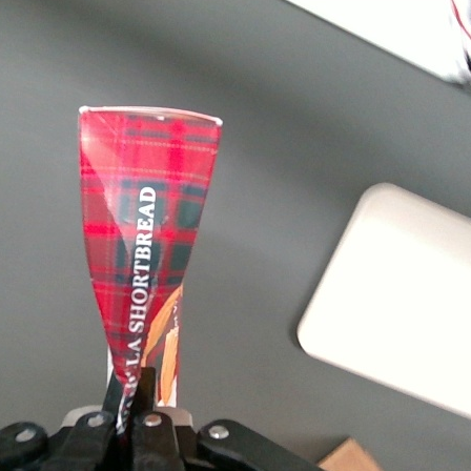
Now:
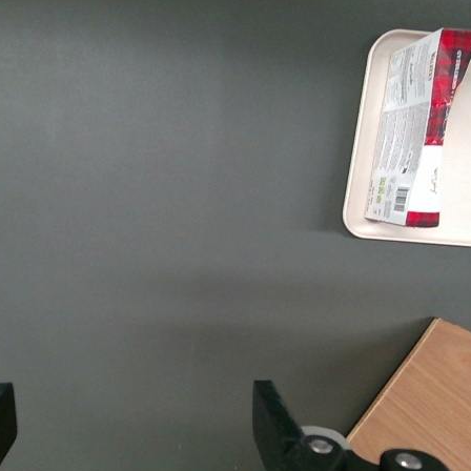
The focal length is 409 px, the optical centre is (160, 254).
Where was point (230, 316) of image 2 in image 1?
hidden
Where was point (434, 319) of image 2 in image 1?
[349, 438]
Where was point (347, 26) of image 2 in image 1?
[350, 168]
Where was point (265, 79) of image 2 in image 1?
[266, 190]
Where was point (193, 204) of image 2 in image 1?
hidden
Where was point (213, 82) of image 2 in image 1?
[220, 178]
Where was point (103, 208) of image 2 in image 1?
[85, 257]
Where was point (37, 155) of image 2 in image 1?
[38, 191]
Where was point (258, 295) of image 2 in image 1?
[201, 375]
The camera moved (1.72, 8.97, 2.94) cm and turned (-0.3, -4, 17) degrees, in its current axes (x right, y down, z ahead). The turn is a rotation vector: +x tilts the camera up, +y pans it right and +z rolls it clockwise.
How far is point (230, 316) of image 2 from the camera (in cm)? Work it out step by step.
Same point in image 1: hidden, so can't triangulate
Estimated depth ≈ 59.1 cm
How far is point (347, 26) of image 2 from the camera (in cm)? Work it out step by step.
Same point in image 1: (350, 168)
Lens distortion: small
With the camera's turn undone = (350, 168) rotated by (0.3, 4, -17) degrees = (350, 105)
Disparity in y = 105 - 26 = 79 px
Pixels from centre = 105 - 254 = -149 px
Depth = (focal length * move down - pixels from centre * move ahead) / disparity = (409 * 8.97 - (-149) * 2.94) / 79 = (3668.73 - (-438.06)) / 79 = 4106.79 / 79 = 52.0 cm
